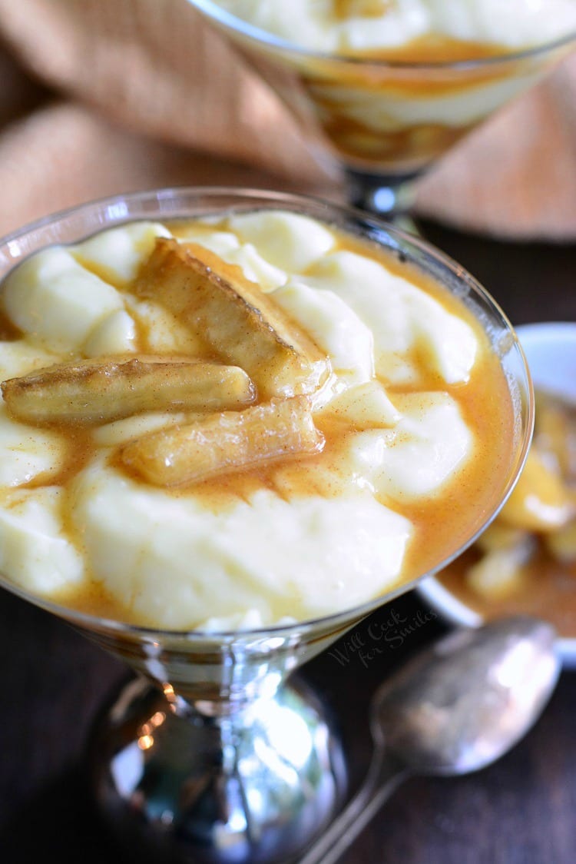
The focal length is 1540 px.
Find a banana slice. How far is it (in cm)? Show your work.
Position in the image: (224, 443)
Edge pixels: (126, 465), (312, 423)
Size in the image = sqrt((312 - 126)**2 + (465 - 423)**2) = 191 px
Physical size ~ 3.9 cm
Distance from the camera = focal length * physical size / size in the image = 1540 * 3.9 / 191 = 31.4 cm
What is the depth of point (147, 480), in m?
0.312
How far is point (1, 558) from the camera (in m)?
0.310
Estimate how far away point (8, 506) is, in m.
0.312
